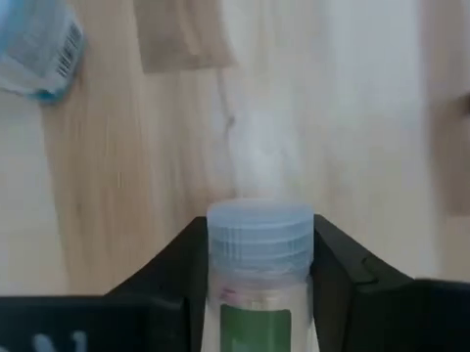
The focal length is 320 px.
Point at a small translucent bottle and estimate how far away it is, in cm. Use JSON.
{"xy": [260, 230], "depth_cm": 8.3}
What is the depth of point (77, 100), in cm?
13.6
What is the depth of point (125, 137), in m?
0.139
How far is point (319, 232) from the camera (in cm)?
8.8
